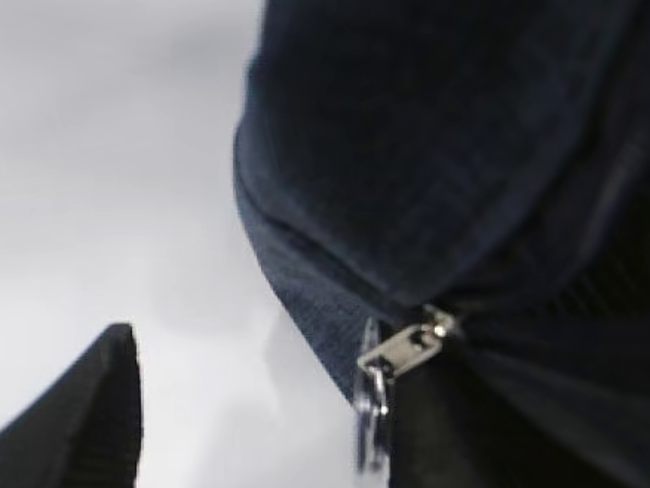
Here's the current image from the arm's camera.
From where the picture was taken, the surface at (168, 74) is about 21.3 centimeters away.
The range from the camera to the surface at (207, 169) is 20.5 centimeters.
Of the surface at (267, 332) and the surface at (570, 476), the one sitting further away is the surface at (267, 332).
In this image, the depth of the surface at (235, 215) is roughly 20.1 centimeters.
